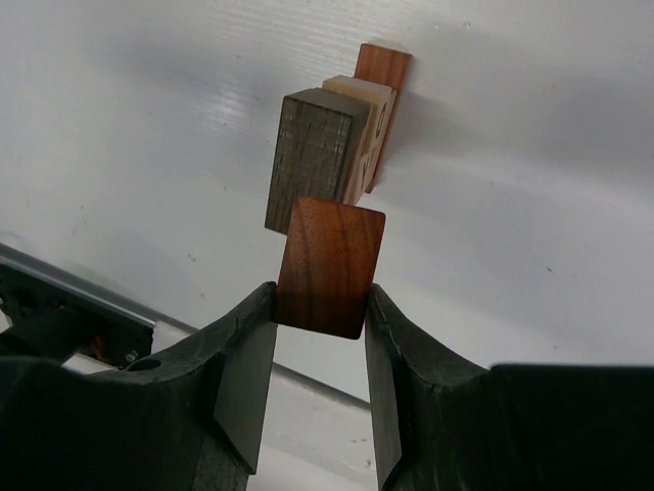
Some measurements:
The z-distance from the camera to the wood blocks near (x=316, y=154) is 161 millimetres.
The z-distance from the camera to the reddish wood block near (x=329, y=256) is 130 millimetres.
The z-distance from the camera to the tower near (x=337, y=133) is 155 millimetres.
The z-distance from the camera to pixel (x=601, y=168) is 241 millimetres.
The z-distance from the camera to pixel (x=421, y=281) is 310 millimetres.
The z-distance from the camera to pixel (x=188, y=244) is 358 millimetres.
